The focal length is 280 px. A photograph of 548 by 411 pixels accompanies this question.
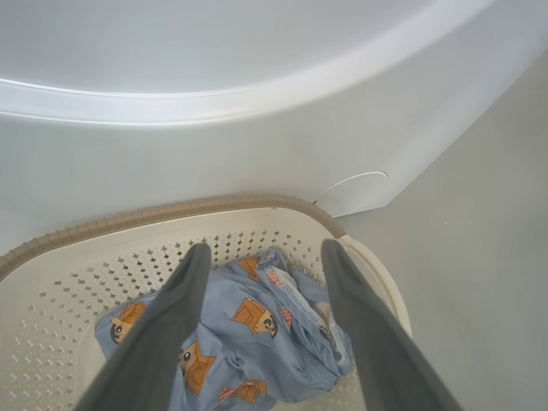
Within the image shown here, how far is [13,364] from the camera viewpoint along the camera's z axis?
19.3 centimetres

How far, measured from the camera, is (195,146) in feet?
0.619

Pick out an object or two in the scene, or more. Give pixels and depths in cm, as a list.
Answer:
- clothes (262, 325): 27.2 cm

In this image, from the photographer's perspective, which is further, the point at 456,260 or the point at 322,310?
the point at 456,260

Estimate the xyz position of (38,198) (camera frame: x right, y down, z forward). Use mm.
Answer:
(-155, -4, 178)

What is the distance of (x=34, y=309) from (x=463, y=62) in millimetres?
386

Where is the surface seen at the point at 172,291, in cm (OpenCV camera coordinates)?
(-2.9, 2.4, 7.9)

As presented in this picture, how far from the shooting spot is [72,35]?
123 millimetres

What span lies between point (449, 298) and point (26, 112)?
0.508 m

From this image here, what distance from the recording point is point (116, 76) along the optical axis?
0.146 m

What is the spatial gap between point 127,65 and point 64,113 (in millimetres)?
42

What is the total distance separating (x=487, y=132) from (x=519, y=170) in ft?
0.393

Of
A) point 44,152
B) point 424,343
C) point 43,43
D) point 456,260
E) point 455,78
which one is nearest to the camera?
point 43,43

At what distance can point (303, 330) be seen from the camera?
27.9 centimetres

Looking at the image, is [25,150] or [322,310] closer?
[25,150]

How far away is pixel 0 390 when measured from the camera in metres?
0.176

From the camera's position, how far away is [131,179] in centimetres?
19.3

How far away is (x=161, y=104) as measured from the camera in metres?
0.165
